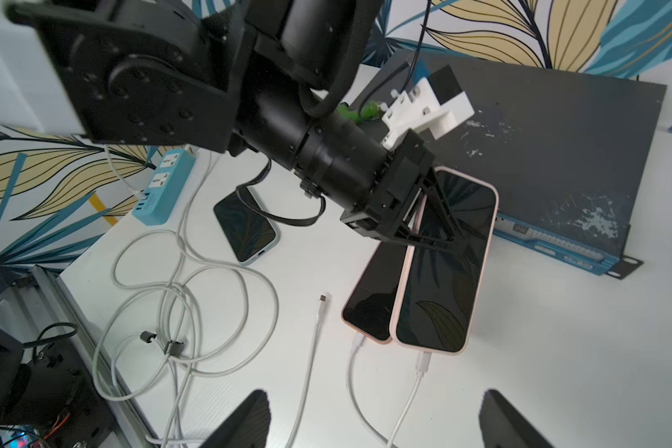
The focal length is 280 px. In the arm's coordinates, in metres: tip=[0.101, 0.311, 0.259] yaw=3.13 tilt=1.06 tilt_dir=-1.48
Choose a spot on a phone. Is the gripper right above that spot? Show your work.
Phone: pixel (446, 293)
Going straight down, the gripper lands at: (413, 430)
Error right in the picture: about 0.041 m
Error up in the picture: about 0.093 m
Picture right, in the arm's axes = (cos(yaw), sin(yaw)) = (cos(3.13), sin(3.13)) = (-1.000, 0.012)
Picture up, in the arm's axes = (-sin(yaw), cos(yaw)) = (-0.012, -1.000)
Move = error right * picture right + error up * picture up = 0.041 * (-1.000, 0.012) + 0.093 * (-0.012, -1.000) = (-0.042, -0.093) m
Goal = tip + move = (0.101, 0.311) + (-0.042, -0.093) = (0.059, 0.218) m
Distance to move = sqrt((-0.042)^2 + (-0.093)^2) = 0.102 m
Lined up (within 0.02 m)? 0.102 >= 0.02, so no
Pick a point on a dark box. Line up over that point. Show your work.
Dark box: pixel (562, 150)
Going straight down, the gripper lands at: (413, 430)
Error right in the picture: about 0.222 m
Error up in the picture: about 0.296 m
Picture right, in the arm's axes = (cos(yaw), sin(yaw)) = (cos(3.13), sin(3.13)) = (-1.000, 0.012)
Picture up, in the arm's axes = (-sin(yaw), cos(yaw)) = (-0.012, -1.000)
Move = error right * picture right + error up * picture up = 0.222 * (-1.000, 0.012) + 0.296 * (-0.012, -1.000) = (-0.226, -0.293) m
Goal = tip + move = (0.101, 0.311) + (-0.226, -0.293) = (-0.125, 0.018) m
Distance to move = sqrt((-0.226)^2 + (-0.293)^2) = 0.370 m
Lined up before the move (within 0.02 m)? 0.370 >= 0.02, so no
